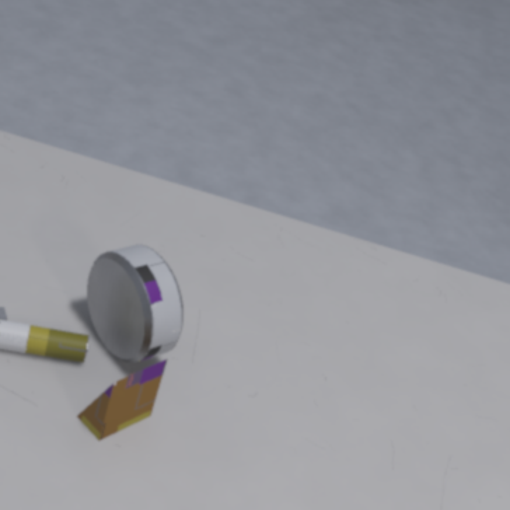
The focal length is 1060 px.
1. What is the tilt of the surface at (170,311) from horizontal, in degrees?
59
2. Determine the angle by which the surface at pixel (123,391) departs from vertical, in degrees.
0
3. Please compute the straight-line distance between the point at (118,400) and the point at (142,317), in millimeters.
67
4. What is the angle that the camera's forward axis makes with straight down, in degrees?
55
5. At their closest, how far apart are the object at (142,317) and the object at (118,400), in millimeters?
19
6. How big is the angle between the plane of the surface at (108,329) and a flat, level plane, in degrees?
90
